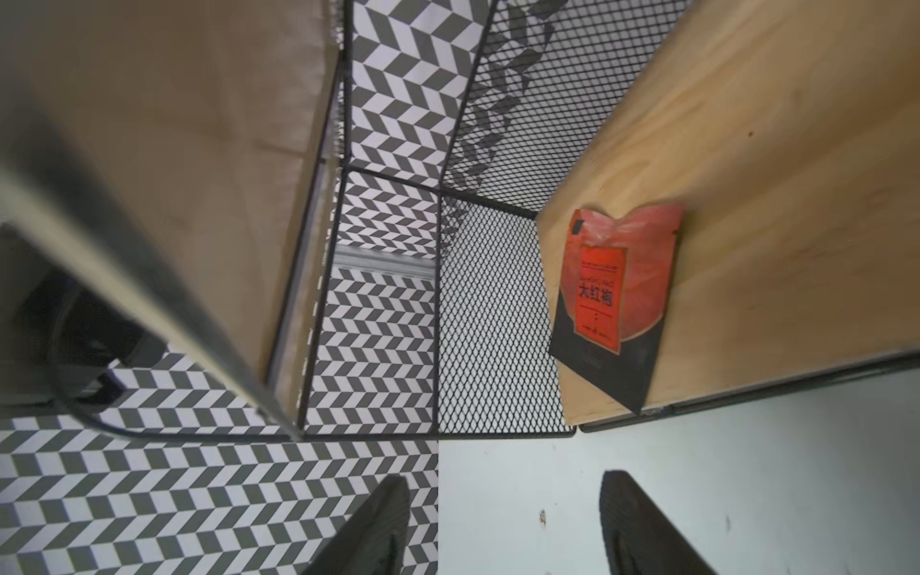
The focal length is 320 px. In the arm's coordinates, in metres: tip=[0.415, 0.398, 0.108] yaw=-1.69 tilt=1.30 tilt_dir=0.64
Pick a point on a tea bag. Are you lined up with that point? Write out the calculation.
Tea bag: at (617, 298)
Spot straight below the gripper: (710, 462)
Error right in the picture ~ -0.028 m
Error up in the picture ~ 0.070 m
Picture right, in the arm's axes = (cos(yaw), sin(yaw)) = (cos(-1.69), sin(-1.69)) = (-0.119, -0.993)
Picture up, in the arm's axes = (-sin(yaw), cos(yaw)) = (0.993, -0.119)
Move = error right * picture right + error up * picture up = -0.028 * (-0.119, -0.993) + 0.070 * (0.993, -0.119) = (0.073, 0.019) m
Goal = tip + move = (0.415, 0.398) + (0.073, 0.019) = (0.488, 0.417) m
Distance to move = sqrt(0.073**2 + 0.019**2) = 0.075 m
Lined up (within 0.02 m)? 0.075 >= 0.02, so no
